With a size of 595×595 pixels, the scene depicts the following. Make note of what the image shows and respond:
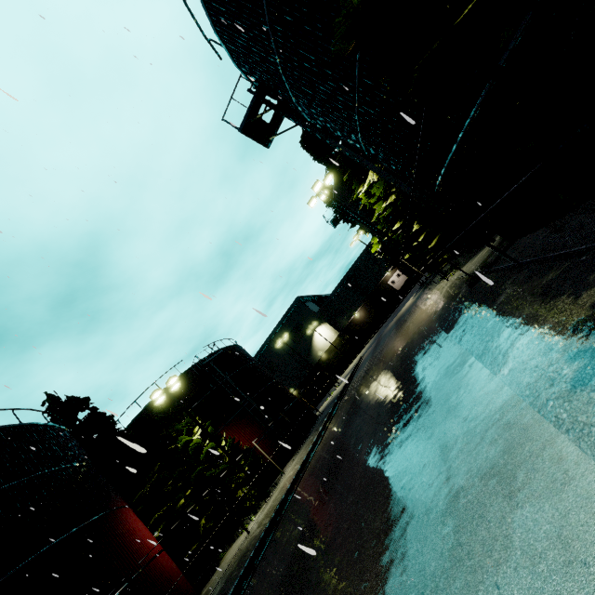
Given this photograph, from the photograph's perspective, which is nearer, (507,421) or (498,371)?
(507,421)

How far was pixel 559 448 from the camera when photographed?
2.72m

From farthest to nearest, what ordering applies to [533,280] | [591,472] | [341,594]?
[533,280]
[341,594]
[591,472]

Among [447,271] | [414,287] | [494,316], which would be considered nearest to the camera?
[494,316]

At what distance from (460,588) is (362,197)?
19.9m

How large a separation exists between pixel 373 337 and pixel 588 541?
5203 cm

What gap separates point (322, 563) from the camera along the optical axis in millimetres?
5430

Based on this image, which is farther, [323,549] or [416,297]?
[416,297]

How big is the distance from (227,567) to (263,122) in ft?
66.5

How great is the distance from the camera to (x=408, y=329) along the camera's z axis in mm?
18219

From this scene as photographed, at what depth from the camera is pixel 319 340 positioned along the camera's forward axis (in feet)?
189

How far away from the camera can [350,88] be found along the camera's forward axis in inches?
328

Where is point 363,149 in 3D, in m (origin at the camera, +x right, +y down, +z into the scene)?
(2.50, -5.58, 11.20)

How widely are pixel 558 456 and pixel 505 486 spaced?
60cm

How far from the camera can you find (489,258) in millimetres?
10969

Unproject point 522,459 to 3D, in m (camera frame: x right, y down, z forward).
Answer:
(2.27, 1.64, 3.01)

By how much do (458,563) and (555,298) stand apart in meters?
3.81

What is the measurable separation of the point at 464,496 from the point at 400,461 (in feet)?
7.74

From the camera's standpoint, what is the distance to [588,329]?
333 cm

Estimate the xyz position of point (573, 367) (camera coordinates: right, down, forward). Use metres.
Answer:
(2.93, 0.75, 3.16)

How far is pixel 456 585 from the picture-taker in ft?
8.69

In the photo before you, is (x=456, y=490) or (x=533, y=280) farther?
(x=533, y=280)

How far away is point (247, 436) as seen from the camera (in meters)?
25.6
